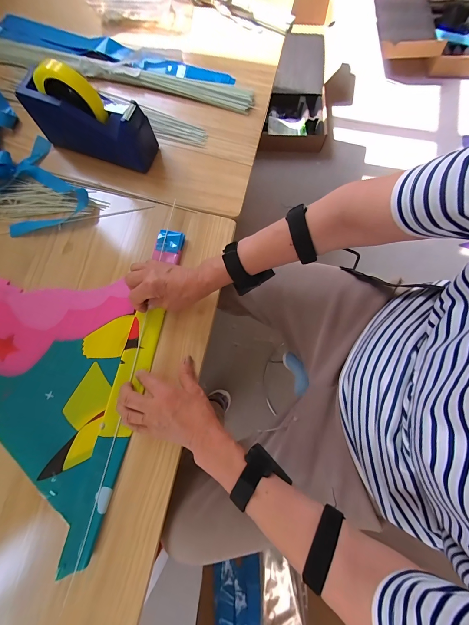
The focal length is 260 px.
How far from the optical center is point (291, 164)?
3.546 ft

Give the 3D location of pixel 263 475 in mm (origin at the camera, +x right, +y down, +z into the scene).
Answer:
(35, 196, 307)

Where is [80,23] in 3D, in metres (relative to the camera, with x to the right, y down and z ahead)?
(-0.351, -0.661, 0.586)

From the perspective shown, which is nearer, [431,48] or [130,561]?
[130,561]

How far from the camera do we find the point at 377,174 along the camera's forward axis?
1.079 m

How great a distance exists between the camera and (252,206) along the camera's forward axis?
119.6 centimetres

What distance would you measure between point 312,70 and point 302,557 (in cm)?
152.8

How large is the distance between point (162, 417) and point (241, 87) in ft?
2.137

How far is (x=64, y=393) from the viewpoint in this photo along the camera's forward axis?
41.2cm

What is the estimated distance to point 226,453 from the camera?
326mm

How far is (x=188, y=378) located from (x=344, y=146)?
1.218m

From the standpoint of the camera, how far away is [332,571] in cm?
25.1

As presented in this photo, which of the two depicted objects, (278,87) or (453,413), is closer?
(453,413)

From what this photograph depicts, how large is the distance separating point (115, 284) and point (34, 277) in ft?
0.477

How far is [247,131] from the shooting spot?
51.7 centimetres

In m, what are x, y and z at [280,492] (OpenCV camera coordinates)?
(0.053, 0.209, 0.297)

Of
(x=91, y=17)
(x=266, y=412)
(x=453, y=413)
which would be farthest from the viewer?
(x=266, y=412)

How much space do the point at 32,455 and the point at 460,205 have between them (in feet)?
1.945

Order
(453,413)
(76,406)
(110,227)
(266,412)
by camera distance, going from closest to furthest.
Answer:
(453,413) → (76,406) → (110,227) → (266,412)

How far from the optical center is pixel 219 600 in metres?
0.557

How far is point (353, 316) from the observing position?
41.6 centimetres

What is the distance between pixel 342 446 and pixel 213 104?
2.194 ft

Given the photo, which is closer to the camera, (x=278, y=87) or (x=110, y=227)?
(x=110, y=227)
